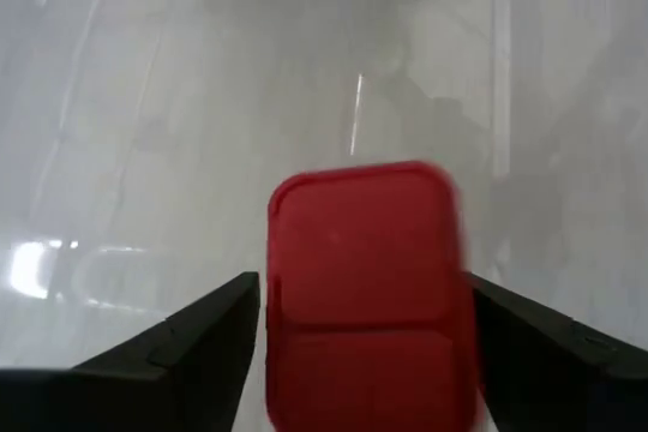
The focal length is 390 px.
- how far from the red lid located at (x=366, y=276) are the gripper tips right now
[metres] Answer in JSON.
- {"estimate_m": 0.028}
